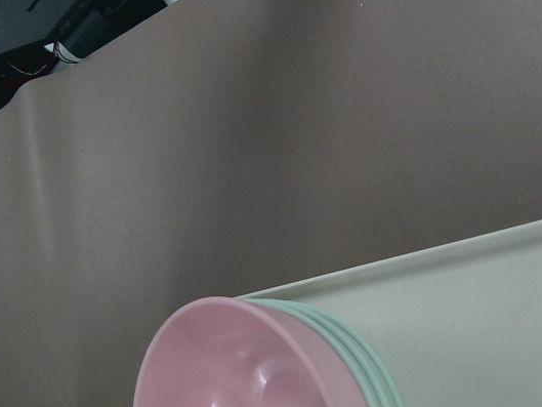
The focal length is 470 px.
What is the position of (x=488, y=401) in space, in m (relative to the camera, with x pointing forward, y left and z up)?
(0.252, -0.115, -0.105)

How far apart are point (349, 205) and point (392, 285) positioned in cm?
5.9

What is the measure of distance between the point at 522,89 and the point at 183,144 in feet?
0.816

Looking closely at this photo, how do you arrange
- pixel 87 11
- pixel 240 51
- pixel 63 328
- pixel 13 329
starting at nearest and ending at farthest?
pixel 240 51 < pixel 63 328 < pixel 13 329 < pixel 87 11

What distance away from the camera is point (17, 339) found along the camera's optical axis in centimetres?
44.0

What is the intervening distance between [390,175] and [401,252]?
0.050 metres

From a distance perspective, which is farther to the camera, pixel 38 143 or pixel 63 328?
pixel 38 143

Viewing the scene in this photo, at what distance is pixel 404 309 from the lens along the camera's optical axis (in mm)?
282

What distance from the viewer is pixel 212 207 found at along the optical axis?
36.6 cm

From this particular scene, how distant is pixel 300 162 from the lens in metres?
0.338

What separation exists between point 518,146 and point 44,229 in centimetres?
40.8

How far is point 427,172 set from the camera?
294mm

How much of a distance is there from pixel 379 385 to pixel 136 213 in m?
0.259

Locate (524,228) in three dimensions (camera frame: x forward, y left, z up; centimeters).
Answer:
(26.0, -13.9, -1.3)

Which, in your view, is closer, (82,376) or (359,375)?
(359,375)

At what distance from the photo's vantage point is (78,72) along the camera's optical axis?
0.481 metres

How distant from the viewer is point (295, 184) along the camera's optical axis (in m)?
0.336

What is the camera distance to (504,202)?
27.0 centimetres

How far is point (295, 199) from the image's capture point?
0.334 m

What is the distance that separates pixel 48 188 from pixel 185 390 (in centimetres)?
29.7

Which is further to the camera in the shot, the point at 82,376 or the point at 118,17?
the point at 118,17

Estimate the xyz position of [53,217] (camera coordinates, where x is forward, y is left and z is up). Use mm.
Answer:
(452, 208, -14)

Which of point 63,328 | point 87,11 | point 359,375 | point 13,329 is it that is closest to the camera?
point 359,375
